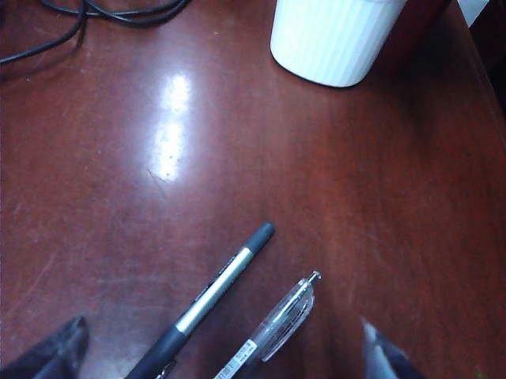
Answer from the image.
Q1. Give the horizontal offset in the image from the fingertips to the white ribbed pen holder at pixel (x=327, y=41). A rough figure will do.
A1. Right 2 inches

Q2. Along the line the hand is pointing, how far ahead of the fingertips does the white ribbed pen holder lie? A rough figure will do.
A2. 8 inches

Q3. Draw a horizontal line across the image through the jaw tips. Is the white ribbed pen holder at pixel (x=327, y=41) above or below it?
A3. Above

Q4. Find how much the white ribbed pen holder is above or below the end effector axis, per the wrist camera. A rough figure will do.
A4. Up 2 inches

